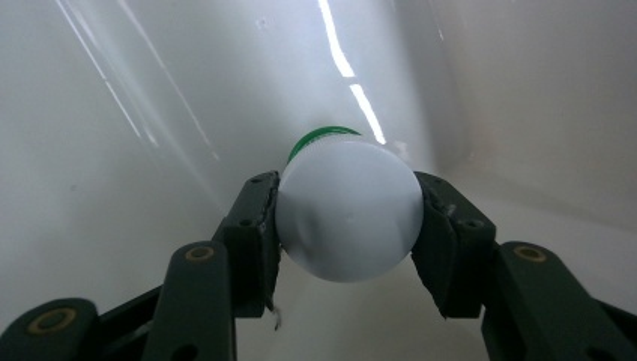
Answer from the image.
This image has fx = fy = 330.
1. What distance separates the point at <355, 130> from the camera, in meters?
about 0.16 meters
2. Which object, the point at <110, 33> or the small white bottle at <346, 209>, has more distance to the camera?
the point at <110, 33>
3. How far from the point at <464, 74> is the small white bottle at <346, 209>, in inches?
about 5 inches
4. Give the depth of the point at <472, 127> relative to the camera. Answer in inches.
about 7 inches
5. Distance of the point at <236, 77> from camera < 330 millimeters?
yes
